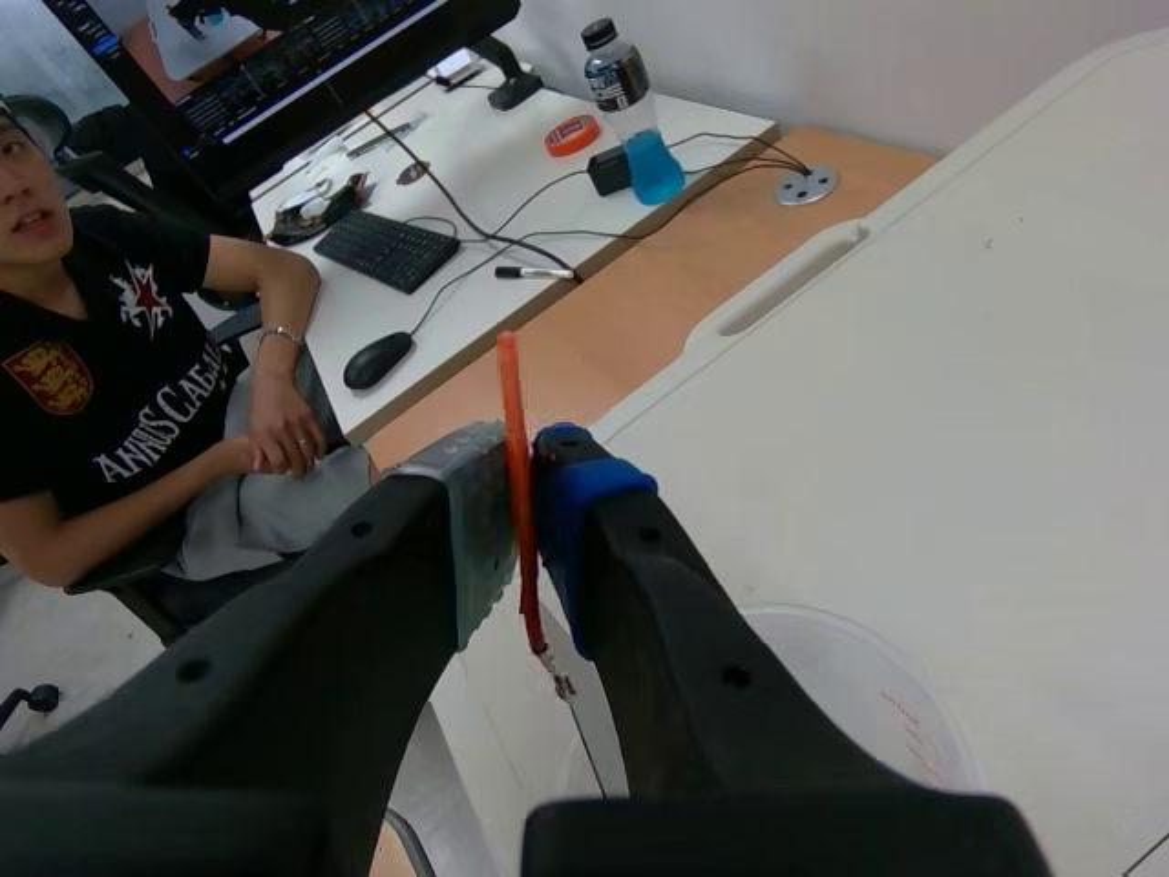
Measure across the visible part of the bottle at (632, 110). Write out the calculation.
True size ≈ 5.6 cm
Edge pixels: (607, 119), (652, 103)
Apparent size = √((652 - 607)² + (119 - 103)²) = 48 px
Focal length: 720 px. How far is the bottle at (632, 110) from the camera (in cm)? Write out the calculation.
Distance from the camera = focal length · true size / apparent size = 720 · 5.6 / 48 = 84.0 cm
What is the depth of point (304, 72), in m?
1.09
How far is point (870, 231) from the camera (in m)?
0.39
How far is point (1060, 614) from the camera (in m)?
0.23
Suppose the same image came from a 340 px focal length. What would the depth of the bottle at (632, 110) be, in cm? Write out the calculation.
Distance from the camera = focal length · true size / apparent size = 340 · 5.6 / 48 = 39.7 cm
